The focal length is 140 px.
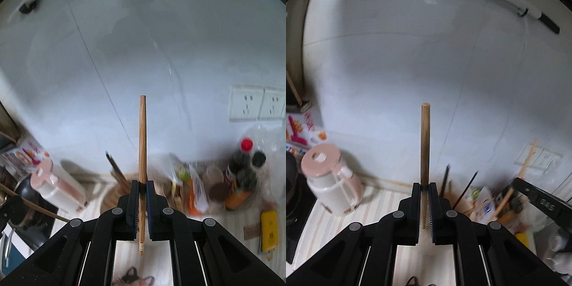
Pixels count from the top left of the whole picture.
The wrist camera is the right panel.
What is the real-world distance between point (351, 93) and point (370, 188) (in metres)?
0.373

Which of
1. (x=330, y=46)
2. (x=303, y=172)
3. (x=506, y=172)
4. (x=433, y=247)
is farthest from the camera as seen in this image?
(x=506, y=172)

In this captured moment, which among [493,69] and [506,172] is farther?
[506,172]

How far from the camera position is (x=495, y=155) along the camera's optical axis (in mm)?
409

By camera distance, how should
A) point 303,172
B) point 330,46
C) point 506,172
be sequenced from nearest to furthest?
1. point 330,46
2. point 303,172
3. point 506,172

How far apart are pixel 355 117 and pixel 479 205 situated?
1.517ft

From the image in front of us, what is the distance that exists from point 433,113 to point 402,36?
0.635ft

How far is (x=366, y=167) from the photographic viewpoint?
47.3 centimetres

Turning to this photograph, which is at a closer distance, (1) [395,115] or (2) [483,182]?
(1) [395,115]

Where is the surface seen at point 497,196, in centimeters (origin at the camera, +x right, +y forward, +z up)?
(27.6, 48.9, -21.1)

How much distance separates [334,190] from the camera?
1.007 feet

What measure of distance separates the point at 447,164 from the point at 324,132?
1.403 feet

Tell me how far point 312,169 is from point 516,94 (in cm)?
53.7

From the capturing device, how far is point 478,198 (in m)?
0.419

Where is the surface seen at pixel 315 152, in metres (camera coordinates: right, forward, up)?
(-0.316, 0.301, -0.022)

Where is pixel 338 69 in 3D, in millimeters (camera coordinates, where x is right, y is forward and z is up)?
(-221, 260, 184)

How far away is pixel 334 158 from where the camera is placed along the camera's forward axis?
309mm

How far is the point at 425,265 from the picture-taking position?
1.056ft

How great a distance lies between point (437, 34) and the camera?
0.220 meters

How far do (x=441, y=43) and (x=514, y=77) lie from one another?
0.589 feet

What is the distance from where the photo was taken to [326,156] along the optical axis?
11.90 inches

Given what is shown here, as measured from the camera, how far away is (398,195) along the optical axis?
0.520 m

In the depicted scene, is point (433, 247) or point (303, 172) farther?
point (433, 247)
